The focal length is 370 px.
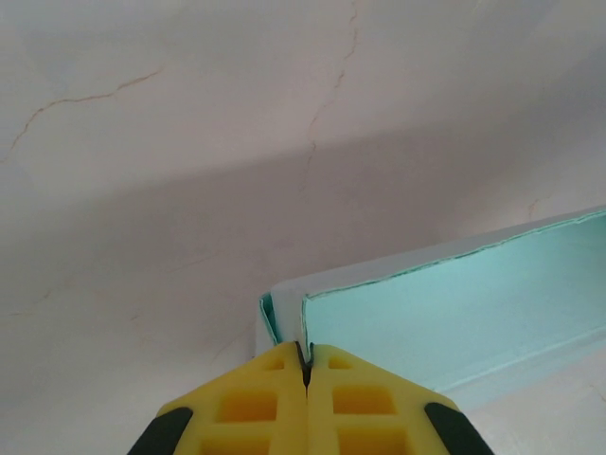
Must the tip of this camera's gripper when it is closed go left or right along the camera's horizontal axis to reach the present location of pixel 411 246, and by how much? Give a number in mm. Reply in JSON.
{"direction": "right", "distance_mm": 66}

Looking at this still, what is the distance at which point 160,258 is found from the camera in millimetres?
196

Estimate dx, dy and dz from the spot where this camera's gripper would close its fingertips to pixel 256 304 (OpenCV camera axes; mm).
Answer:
(-27, 7, 107)

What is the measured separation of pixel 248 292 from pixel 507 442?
0.557 feet

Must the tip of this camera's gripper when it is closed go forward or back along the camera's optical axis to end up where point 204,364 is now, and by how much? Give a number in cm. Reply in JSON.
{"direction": "forward", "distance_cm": 9.2}

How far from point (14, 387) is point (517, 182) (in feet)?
1.056

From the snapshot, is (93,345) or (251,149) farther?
(251,149)

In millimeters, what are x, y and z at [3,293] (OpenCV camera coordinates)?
(-142, 31, 174)

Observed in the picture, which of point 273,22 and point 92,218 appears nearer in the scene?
point 92,218

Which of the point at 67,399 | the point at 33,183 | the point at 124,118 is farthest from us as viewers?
the point at 124,118

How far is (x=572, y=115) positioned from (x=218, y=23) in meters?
0.293

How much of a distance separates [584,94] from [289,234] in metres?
0.298

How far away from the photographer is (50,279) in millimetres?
181

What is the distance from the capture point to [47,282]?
0.592 ft

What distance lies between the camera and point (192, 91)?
232mm

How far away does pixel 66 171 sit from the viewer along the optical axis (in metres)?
0.199

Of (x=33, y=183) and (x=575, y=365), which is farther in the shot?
(x=575, y=365)

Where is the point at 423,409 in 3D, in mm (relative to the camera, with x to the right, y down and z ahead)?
(20, 31, 62)

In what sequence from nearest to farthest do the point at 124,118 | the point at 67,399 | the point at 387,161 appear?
the point at 67,399
the point at 124,118
the point at 387,161

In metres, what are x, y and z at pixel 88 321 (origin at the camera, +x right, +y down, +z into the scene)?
(-0.104, 0.046, 0.179)

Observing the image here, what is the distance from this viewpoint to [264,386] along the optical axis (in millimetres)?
72

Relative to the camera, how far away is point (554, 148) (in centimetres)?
29.1

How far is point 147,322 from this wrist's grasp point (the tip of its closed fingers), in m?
0.122

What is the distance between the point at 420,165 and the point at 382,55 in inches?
3.64

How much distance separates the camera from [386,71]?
0.275 m

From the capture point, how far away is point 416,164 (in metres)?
0.255

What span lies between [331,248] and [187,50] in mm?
158
